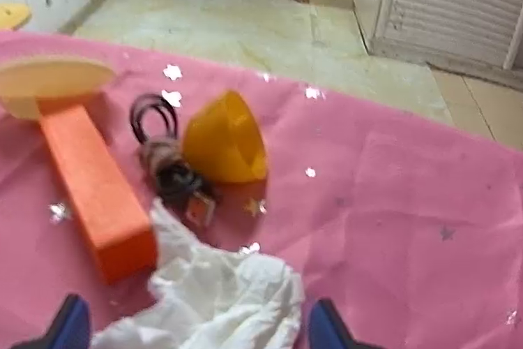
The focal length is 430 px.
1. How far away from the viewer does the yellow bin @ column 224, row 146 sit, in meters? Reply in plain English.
Looking through the camera, the yellow bin @ column 224, row 146 is about 0.188 m away.
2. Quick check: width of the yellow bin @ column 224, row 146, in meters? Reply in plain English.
The real width of the yellow bin @ column 224, row 146 is roughly 0.037 m.
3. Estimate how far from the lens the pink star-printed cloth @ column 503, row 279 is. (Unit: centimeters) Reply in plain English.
The camera sees the pink star-printed cloth @ column 503, row 279 at a depth of 16.1 cm.
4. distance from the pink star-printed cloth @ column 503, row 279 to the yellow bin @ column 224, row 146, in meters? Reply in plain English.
The estimated distance from the yellow bin @ column 224, row 146 to the pink star-printed cloth @ column 503, row 279 is 0.146 m.
